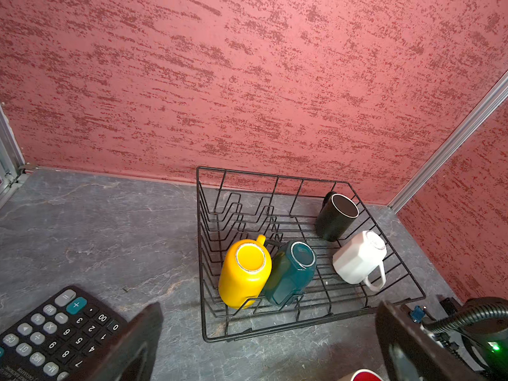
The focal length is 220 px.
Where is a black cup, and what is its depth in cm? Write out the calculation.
Position in the image: (338, 215)
Edges: (328, 240), (345, 196)
Apparent size = √((345 - 328)² + (240 - 196)²) = 47 px
Physical size ≈ 12.1 cm
Distance from the camera = focal length · physical size / apparent size = 220 · 12.1 / 47 = 56.6 cm
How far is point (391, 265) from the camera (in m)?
0.651
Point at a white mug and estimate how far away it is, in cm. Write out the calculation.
Position in the image: (361, 255)
Edges: (347, 282), (385, 244)
Apparent size = √((385 - 347)² + (282 - 244)²) = 54 px
Physical size ≈ 12.1 cm
Distance from the camera = focal length · physical size / apparent size = 220 · 12.1 / 54 = 49.3 cm
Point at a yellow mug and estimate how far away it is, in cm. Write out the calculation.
Position in the image: (246, 268)
Edges: (234, 308), (255, 240)
Apparent size = √((255 - 234)² + (308 - 240)²) = 71 px
Physical size ≈ 11.8 cm
Distance from the camera = focal length · physical size / apparent size = 220 · 11.8 / 71 = 36.6 cm
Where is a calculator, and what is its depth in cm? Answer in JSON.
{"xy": [41, 350], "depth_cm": 28.0}
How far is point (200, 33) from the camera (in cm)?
40.6
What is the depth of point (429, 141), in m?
0.734
